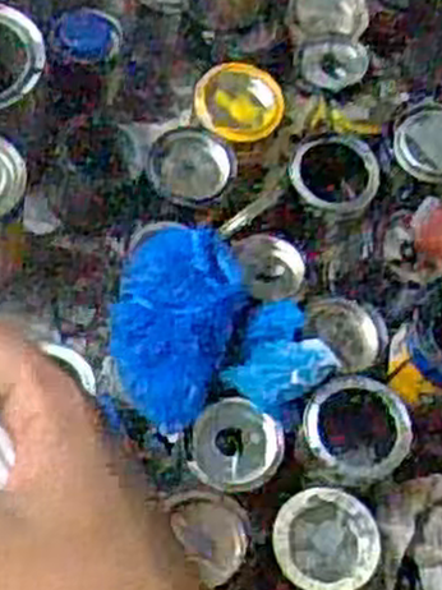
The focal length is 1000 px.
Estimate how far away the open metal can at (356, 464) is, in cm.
74.4
